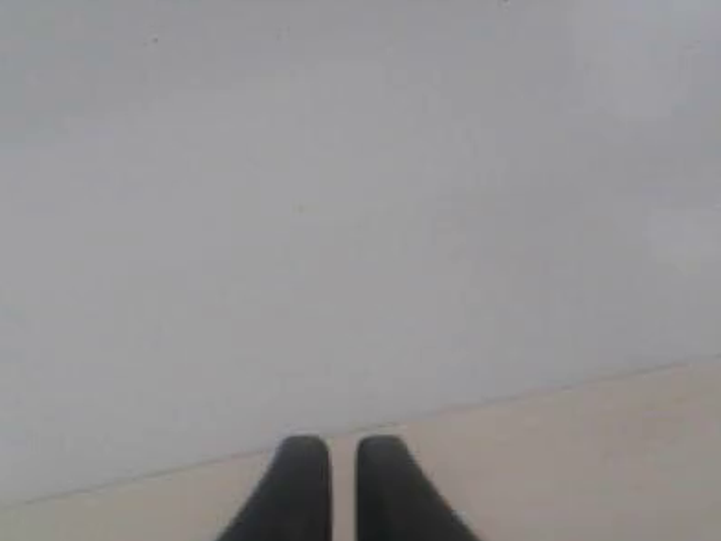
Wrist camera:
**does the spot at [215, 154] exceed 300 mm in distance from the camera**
Yes

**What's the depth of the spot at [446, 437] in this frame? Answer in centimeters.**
Looks like 65.1 cm.

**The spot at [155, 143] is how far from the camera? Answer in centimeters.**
It's roughly 61.1 cm from the lens.

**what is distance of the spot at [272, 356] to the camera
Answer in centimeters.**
Close to 65.5 cm.

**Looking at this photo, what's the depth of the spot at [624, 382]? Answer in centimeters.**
Roughly 66.4 cm.

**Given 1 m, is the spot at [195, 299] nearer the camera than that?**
Yes

